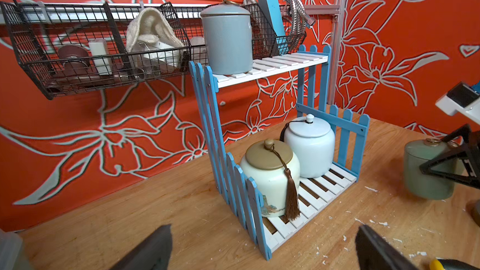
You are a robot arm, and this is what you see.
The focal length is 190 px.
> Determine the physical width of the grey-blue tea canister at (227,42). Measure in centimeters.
Approximately 7cm.
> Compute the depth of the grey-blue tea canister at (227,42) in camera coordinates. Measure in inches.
I'd say 11in.
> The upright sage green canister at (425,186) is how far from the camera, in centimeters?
I'd estimate 36cm.
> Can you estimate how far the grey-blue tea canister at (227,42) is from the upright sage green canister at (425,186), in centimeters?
About 44cm, straight-line.
